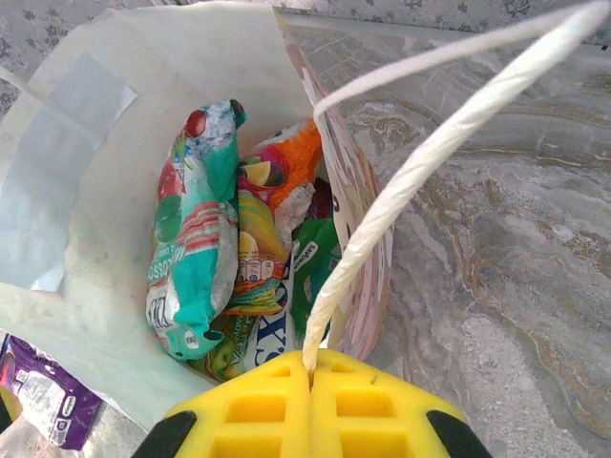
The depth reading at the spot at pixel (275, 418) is seven centimetres.
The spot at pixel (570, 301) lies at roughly thirty-one centimetres from the camera.
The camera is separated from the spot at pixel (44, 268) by twenty-one centimetres.
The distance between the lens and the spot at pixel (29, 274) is twenty centimetres.
